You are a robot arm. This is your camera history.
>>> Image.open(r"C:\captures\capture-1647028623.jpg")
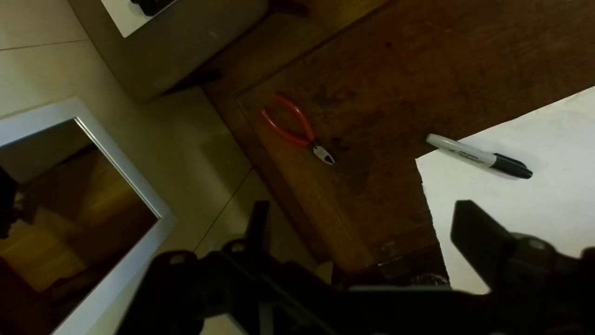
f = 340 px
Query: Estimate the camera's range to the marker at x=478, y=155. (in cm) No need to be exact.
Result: 43cm
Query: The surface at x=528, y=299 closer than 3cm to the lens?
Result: No
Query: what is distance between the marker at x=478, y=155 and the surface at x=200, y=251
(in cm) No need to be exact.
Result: 73cm
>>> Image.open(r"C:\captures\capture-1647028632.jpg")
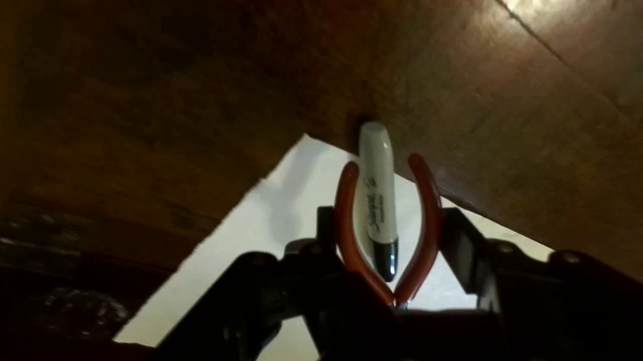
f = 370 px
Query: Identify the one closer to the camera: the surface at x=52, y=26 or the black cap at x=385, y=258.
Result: The surface at x=52, y=26
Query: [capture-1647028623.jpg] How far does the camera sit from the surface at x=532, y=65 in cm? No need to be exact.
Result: 39cm
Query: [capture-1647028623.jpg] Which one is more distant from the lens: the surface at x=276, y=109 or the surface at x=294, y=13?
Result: The surface at x=294, y=13
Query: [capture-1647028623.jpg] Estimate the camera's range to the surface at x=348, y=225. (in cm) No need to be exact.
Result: 53cm
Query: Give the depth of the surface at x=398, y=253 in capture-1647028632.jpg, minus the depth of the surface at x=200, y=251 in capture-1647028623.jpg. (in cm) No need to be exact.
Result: -64cm
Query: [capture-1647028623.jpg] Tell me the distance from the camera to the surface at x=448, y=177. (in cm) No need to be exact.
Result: 47cm
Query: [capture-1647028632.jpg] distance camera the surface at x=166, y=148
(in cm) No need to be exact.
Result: 20cm
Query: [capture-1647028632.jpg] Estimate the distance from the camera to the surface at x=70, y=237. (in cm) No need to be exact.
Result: 23cm
